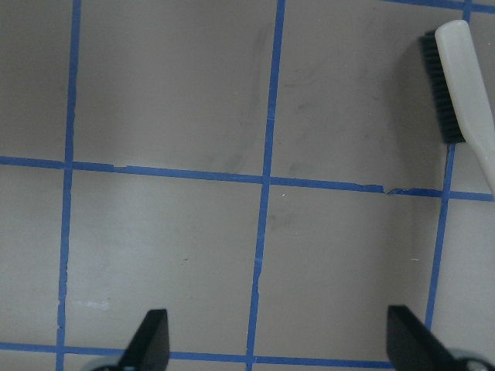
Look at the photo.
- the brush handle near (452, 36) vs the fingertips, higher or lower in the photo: higher
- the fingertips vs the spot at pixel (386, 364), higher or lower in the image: higher
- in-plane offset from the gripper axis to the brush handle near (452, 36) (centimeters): 21.7 to the right, 20.4 up
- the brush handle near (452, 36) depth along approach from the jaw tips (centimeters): 26.0
